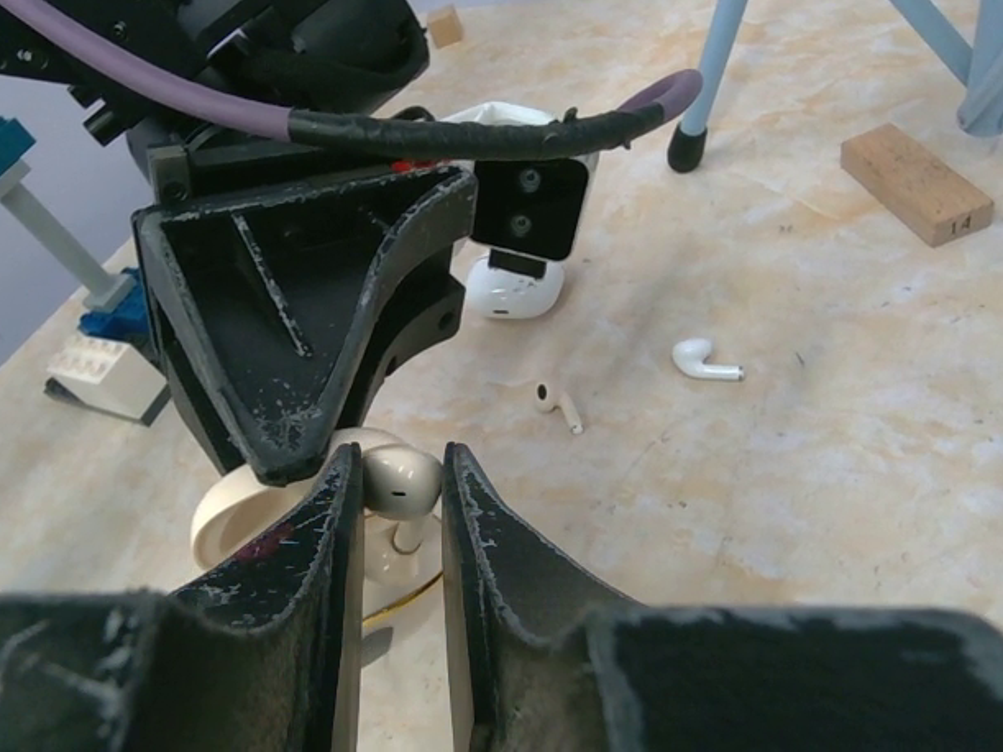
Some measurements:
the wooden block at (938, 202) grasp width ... 3.2 centimeters
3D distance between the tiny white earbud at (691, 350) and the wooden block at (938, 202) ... 12.6 centimeters
